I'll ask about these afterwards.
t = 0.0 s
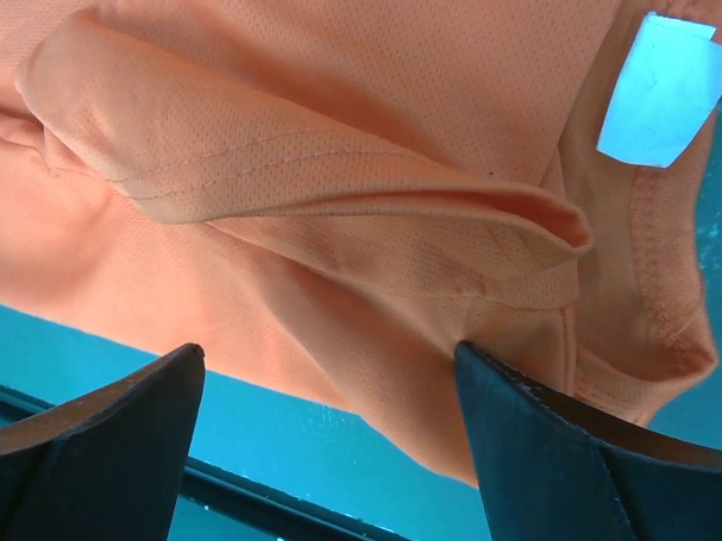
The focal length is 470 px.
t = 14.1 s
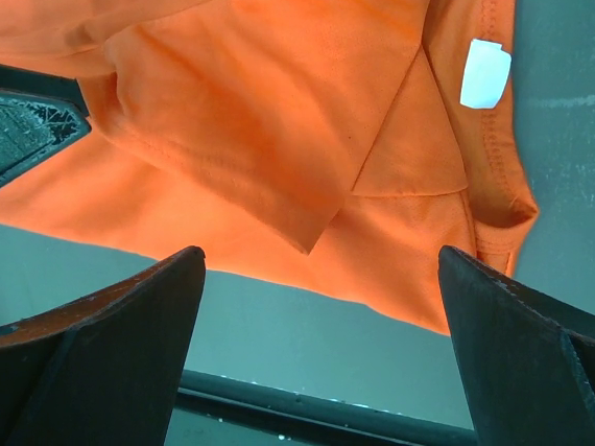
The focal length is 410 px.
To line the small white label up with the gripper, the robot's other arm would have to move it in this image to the left.
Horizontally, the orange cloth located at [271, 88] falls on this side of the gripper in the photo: left
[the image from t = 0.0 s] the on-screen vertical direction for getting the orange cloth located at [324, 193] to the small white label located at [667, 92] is up
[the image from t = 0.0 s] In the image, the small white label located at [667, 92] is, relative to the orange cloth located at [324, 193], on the right.
